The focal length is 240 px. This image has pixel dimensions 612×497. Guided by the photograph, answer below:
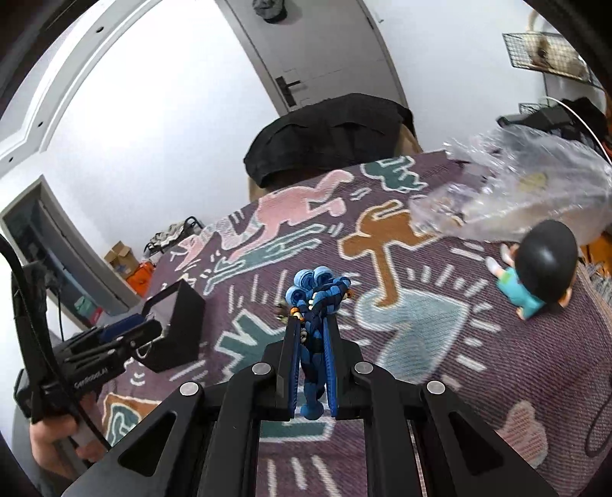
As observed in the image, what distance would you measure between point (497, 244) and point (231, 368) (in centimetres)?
34.3

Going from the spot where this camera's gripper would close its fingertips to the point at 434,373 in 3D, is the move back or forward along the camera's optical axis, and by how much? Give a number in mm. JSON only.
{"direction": "forward", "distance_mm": 29}

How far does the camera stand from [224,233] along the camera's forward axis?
516mm

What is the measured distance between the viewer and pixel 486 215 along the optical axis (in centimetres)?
17.3

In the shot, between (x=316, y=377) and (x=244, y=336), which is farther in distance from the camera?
(x=244, y=336)

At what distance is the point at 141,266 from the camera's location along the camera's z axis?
2.077m

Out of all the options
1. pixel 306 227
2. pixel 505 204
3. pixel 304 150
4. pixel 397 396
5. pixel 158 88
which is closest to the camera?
pixel 397 396

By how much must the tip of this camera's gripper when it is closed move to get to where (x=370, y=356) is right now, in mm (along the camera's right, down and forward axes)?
(54, 48, 66)

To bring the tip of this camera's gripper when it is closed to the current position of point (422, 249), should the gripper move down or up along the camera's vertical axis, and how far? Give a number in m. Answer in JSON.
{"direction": "up", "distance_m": 0.053}

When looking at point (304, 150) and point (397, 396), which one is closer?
point (397, 396)

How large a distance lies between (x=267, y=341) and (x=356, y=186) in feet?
1.024

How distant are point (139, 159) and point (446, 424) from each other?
7.326 feet

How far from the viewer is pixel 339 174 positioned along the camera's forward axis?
1.429 ft

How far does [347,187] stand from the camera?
423 millimetres

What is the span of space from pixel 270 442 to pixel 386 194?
1.254 feet

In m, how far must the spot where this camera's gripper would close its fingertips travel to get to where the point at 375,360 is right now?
0.098

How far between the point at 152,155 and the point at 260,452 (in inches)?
81.58

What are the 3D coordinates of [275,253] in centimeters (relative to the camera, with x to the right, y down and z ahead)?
(-5.6, -1.6, 37.9)

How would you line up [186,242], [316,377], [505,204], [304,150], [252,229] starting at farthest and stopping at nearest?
[304,150], [186,242], [252,229], [505,204], [316,377]

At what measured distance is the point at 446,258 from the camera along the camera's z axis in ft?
0.767

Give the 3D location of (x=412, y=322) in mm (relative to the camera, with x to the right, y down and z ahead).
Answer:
(96, 55, 202)

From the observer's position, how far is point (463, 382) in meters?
0.140

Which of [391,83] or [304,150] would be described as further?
[391,83]

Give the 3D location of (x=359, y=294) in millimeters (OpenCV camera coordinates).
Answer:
(55, 35, 252)

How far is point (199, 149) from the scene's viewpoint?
1.489 m

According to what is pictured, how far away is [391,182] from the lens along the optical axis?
392 mm

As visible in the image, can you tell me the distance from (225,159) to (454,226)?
5.682ft
